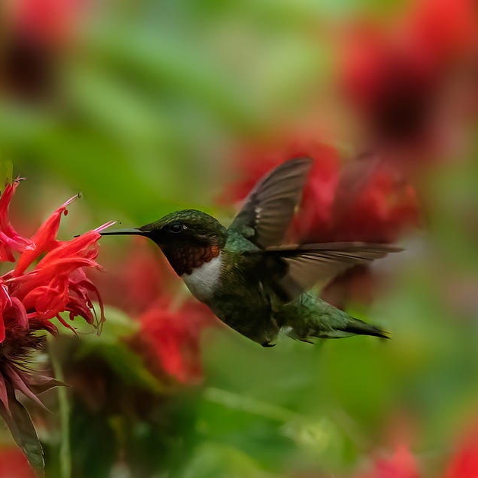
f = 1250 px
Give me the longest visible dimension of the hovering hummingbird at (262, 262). approximately 3.4 in
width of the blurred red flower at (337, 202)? approximately 2.3 in
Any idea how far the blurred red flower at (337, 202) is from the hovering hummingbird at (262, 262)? approximately 2.4 in
